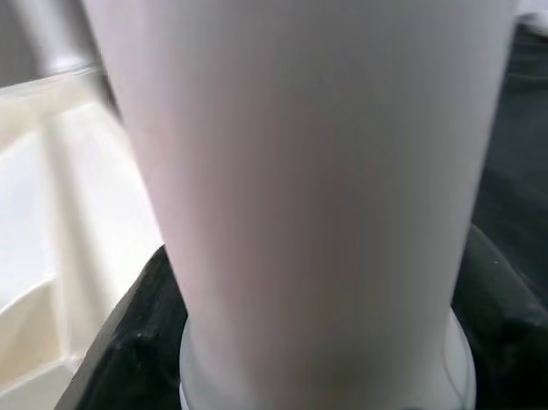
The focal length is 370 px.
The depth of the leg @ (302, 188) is 49 millimeters.
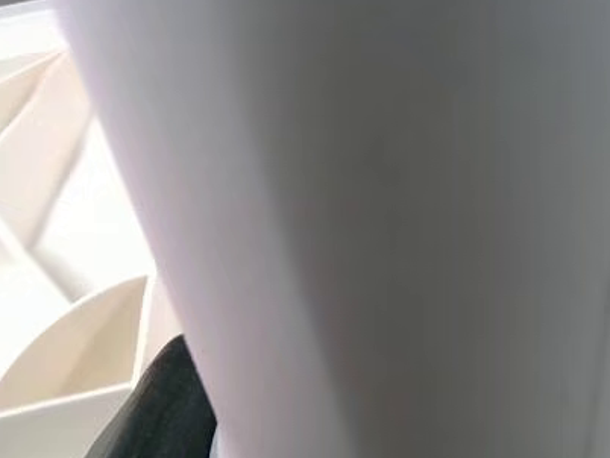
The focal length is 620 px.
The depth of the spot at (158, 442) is 63 millimeters.
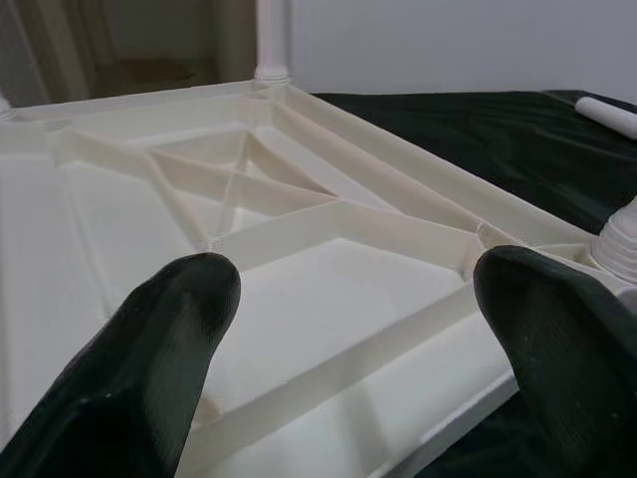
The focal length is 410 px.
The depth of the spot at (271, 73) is 497 millimeters.
